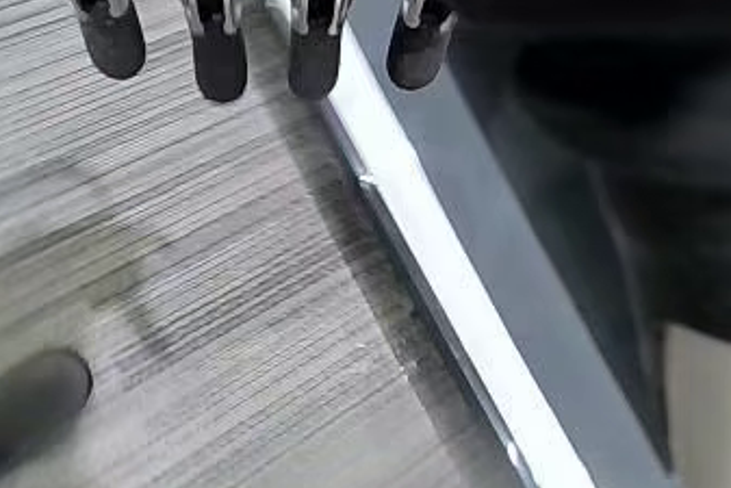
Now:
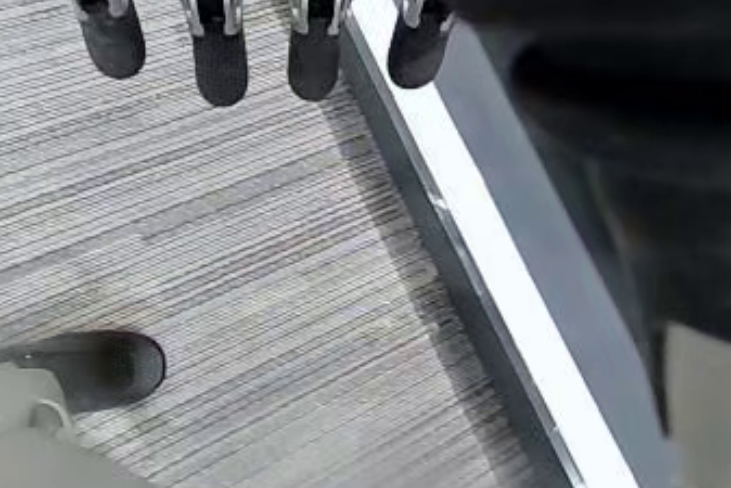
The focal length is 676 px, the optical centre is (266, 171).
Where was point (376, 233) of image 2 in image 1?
[346, 270]
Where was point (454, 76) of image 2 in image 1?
[419, 118]
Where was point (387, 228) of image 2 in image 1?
[358, 264]
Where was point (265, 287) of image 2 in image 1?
[230, 343]
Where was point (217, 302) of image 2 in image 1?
[179, 366]
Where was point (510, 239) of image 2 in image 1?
[488, 297]
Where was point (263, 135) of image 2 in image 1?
[217, 175]
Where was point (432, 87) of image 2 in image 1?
[395, 132]
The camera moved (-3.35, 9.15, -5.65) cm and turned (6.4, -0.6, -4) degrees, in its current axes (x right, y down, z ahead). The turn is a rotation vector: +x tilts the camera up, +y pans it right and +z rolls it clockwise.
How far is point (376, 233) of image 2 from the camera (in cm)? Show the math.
Same point in image 1: (346, 270)
Lens distortion: small
With the camera's turn undone = (346, 270) rotated by (-6.4, 0.6, 4) degrees = (345, 355)
Disparity in y = 355 - 233 = 122 px
Pixels from centre = 355 - 171 = 184 px
Depth = (focal length * move down - pixels from centre * move ahead) / disparity = (676 * 9.15 - 184 * (-5.65)) / 122 = (6185.4 - (-1039.6)) / 122 = 7225 / 122 = 59.2 cm
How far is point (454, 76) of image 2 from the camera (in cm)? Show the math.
Same point in image 1: (419, 118)
Lens distortion: small
With the camera's turn undone = (419, 118) rotated by (-6.4, 0.6, 4) degrees = (427, 205)
Disparity in y = 205 - 76 = 129 px
Pixels from centre = 205 - 171 = 34 px
Depth = (focal length * move down - pixels from centre * move ahead) / disparity = (676 * 9.15 - 34 * (-5.65)) / 129 = (6185.4 - (-192.1)) / 129 = 6377.5 / 129 = 49.4 cm
